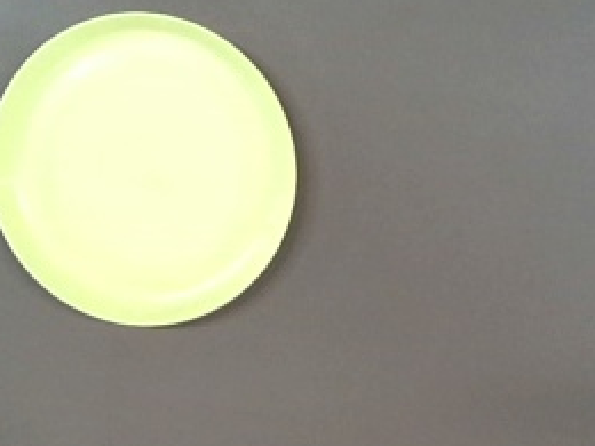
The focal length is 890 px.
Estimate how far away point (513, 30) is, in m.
0.517
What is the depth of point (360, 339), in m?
0.559
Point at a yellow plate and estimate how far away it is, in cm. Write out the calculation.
Position in the image: (140, 168)
Edges: (143, 12), (143, 325)
Apparent size = 325 - 12 = 313 px
True size ≈ 18.5 cm
Distance = focal length × true size / apparent size = 890 × 18.5 / 313 = 52.6 cm
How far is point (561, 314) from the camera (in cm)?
55.2
